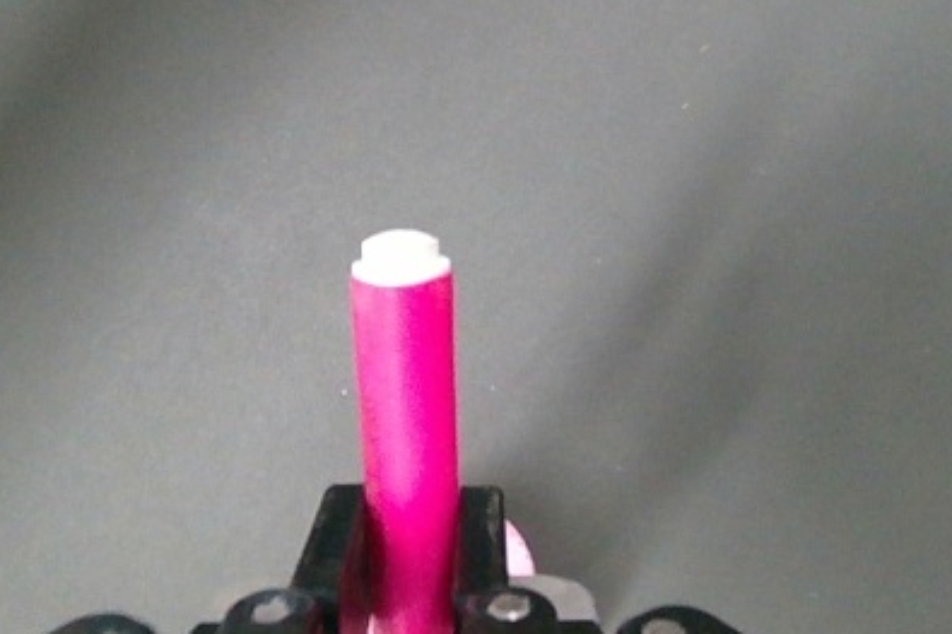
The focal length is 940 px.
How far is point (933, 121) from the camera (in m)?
0.411
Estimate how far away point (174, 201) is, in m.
0.424
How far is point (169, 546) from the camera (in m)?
0.417
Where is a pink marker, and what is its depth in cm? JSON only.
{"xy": [401, 278], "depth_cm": 13.7}
